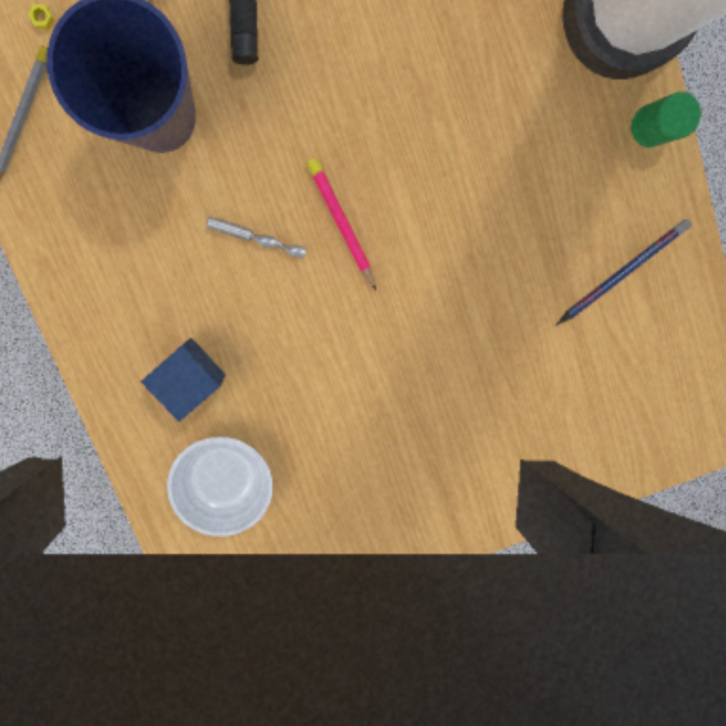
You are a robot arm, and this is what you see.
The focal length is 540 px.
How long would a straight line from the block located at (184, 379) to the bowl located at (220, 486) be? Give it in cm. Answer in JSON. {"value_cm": 10.0}
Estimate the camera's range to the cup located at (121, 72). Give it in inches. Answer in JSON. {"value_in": 12.8}
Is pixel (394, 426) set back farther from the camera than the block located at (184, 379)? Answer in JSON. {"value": true}
